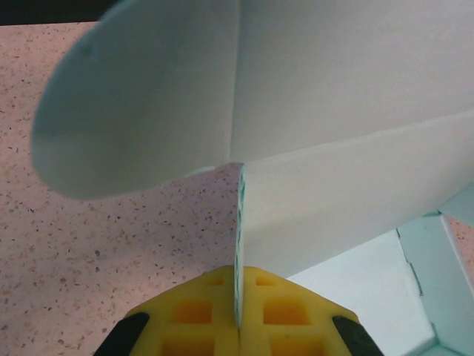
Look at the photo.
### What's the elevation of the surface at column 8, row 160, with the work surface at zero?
Around 0.0 centimetres

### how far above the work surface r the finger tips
Around 12.7 centimetres

